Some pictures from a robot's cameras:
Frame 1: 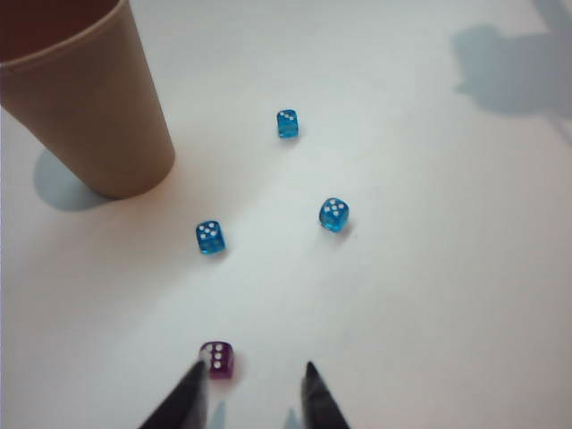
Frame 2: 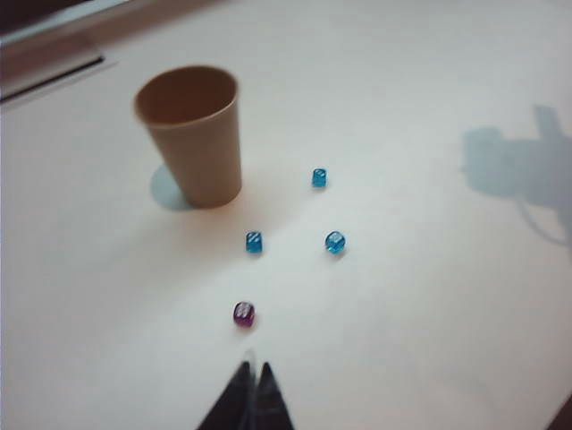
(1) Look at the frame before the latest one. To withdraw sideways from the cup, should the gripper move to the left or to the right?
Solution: Right.
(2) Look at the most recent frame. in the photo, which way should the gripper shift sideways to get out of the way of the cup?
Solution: Right.
